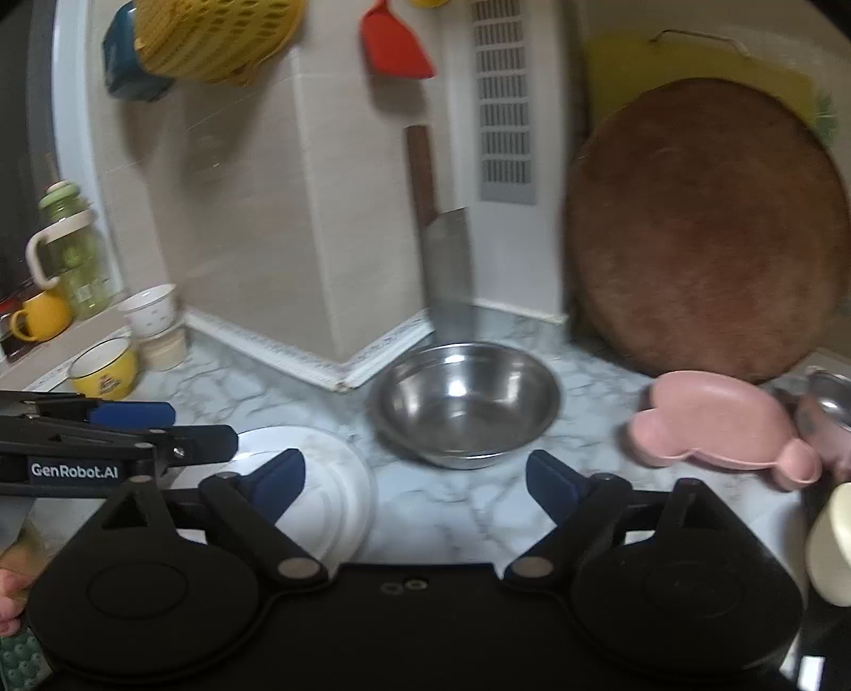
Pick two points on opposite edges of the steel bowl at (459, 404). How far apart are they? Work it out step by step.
Actual size ≈ 18.2 cm
Opposite edges: (369, 406), (559, 406)
Size in the image = 559 - 369 = 190 px
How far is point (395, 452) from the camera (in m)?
0.397
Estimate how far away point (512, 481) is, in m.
0.351
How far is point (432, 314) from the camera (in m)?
0.499
